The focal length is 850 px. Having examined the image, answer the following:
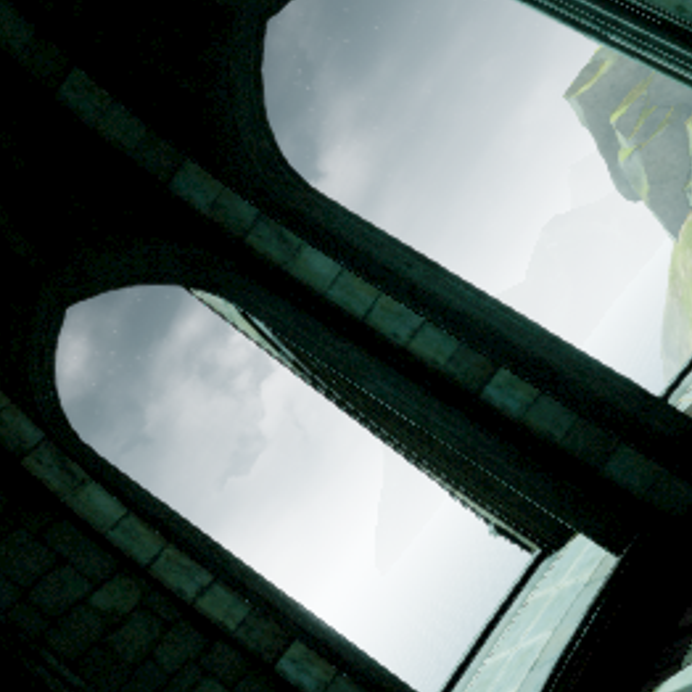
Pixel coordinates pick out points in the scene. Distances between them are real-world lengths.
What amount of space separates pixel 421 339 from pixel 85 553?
12.0ft

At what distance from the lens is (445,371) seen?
8112 mm

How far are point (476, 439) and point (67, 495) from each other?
3.83m

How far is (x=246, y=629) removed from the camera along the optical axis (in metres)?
6.26

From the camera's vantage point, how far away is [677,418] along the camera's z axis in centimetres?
832

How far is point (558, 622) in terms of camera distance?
333 inches

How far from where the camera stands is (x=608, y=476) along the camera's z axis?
7862 mm

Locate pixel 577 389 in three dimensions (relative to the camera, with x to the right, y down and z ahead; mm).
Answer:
(1989, 490, 8324)

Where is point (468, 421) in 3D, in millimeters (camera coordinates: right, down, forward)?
(1061, 767, 8210)

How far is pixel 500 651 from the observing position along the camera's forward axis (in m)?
9.74

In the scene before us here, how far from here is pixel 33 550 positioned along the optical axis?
6.04 metres

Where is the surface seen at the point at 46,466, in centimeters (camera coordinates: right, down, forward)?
(-244, 98, 653)

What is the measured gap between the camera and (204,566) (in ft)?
22.6

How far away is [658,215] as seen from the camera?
7661 cm
